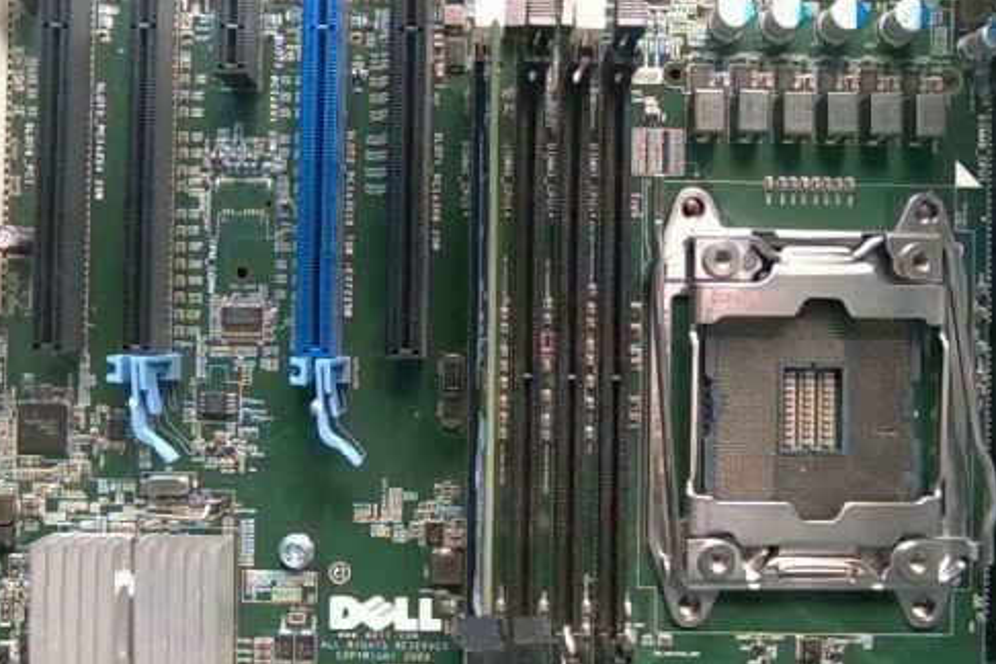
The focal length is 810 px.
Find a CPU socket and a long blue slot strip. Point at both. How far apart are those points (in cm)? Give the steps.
CPU socket: at (816, 408), depth ≈ 19.1 cm
Long blue slot strip: at (318, 140), depth ≈ 18.8 cm
Offset in the image plane ≈ 13.3 cm
Depth offset = 19.1 - 18.8 = 0.3 cm
Straight-line distance = √(offset in the image plane² + depth offset²) = √(13.3² + 0.3²) = 13.3 cm
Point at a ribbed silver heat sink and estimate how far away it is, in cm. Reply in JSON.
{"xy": [130, 619], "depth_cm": 18.5}
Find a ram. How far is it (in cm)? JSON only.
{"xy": [482, 347], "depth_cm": 18.9}
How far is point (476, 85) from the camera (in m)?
0.191
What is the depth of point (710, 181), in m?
0.193
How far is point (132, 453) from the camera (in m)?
0.192
